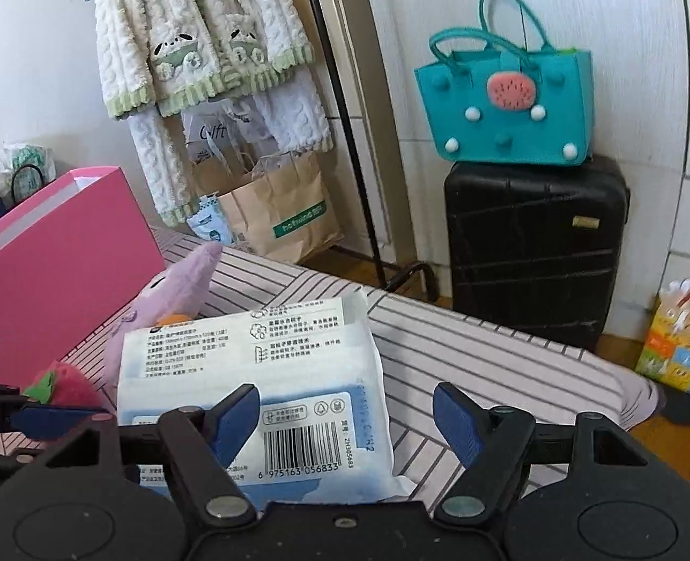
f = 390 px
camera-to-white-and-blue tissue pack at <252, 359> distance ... 17.3 cm.
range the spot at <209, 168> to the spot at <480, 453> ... 147.1 cm.
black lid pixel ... Not visible.
